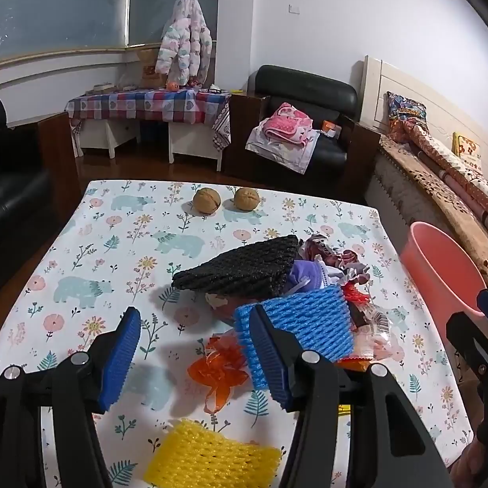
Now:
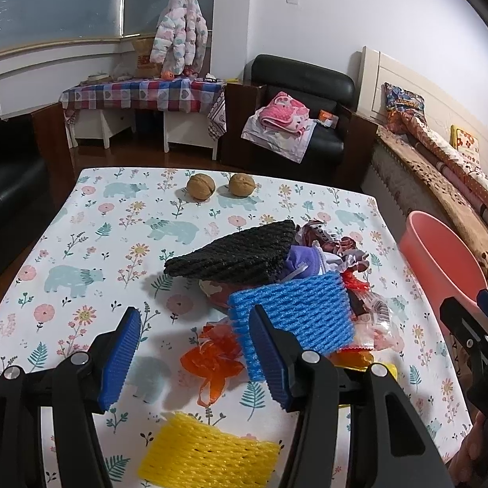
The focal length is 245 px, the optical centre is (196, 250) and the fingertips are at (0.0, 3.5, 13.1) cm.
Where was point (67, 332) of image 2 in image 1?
[76, 342]
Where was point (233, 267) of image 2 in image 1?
[239, 281]
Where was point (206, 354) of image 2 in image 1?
[212, 364]
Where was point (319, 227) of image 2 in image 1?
[322, 242]
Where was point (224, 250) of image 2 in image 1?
[229, 265]
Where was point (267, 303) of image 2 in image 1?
[271, 316]
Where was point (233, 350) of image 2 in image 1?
[238, 360]
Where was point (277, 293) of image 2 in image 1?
[280, 306]
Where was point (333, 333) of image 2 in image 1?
[333, 344]
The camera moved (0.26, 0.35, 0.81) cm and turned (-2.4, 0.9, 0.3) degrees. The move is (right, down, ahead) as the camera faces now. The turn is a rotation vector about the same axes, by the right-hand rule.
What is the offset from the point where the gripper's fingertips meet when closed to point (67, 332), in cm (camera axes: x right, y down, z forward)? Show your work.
Match in image 1: (76, 342)
Lens distortion: too large to triangulate
Depth by eye: about 18.3 cm
Right of the camera: about -11.3 cm
Down from the camera: about 7.2 cm
Offset = (right, down, depth) - fingertips = (-11.3, 7.2, 18.3) - (0.0, 3.5, 13.1) = (-11.3, 3.7, 5.2) cm
Is that point where the fingertips would close? no
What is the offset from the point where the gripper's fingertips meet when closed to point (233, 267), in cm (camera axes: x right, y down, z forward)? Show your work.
Match in image 1: (239, 281)
Lens distortion: small
Without the rotation = (239, 281) rotated by (2.4, -0.9, -0.3) degrees = (235, 270)
Shift in y = 270 - 267 = 3 px, too small to triangulate
Depth by eye: about 17.0 cm
Right of the camera = (x - centre x) * depth / focal length = (233 - 196) * 17.0 / 245 = 2.6 cm
Down from the camera = (y - centre y) * depth / focal length = (267 - 250) * 17.0 / 245 = 1.2 cm
Offset = (right, down, depth) - fingertips = (2.6, 1.2, 17.0) - (0.0, 3.5, 13.1) = (2.6, -2.3, 3.9) cm
Is that point where the fingertips would close? no
